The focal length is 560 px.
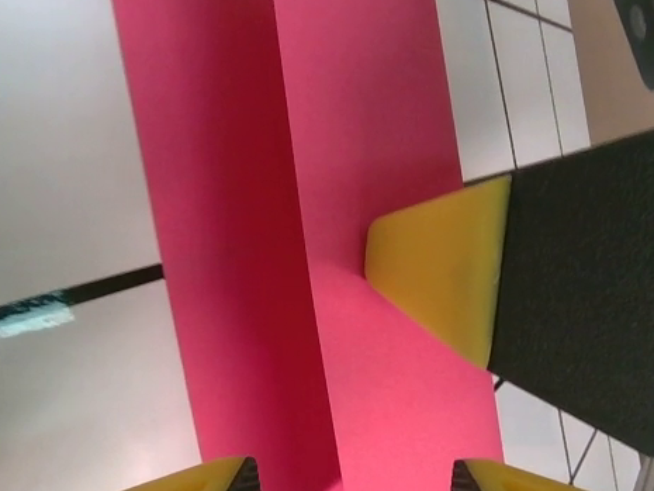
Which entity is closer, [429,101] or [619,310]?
[619,310]

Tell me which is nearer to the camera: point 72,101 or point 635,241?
point 635,241

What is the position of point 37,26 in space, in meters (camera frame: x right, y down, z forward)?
(-0.060, -0.045, 0.119)

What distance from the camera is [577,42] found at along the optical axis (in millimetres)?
487

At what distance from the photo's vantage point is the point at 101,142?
12.6 cm

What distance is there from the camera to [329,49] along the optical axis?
0.132 meters

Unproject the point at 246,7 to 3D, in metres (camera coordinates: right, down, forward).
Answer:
(-0.023, -0.069, 0.167)

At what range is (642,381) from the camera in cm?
8.3

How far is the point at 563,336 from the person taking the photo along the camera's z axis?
0.297ft

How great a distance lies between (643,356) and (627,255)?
0.052 feet

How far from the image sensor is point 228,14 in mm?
161

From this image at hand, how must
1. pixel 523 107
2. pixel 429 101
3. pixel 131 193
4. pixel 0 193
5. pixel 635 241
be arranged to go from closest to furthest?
pixel 635 241 → pixel 0 193 → pixel 131 193 → pixel 429 101 → pixel 523 107

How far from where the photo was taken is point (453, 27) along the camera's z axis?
28.1cm

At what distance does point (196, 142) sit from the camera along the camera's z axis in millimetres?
147

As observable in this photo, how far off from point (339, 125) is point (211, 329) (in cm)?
6.0

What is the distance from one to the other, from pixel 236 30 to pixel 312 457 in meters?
0.127

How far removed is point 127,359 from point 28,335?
22mm

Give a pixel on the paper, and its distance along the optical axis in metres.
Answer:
[364,221], 0.132 metres
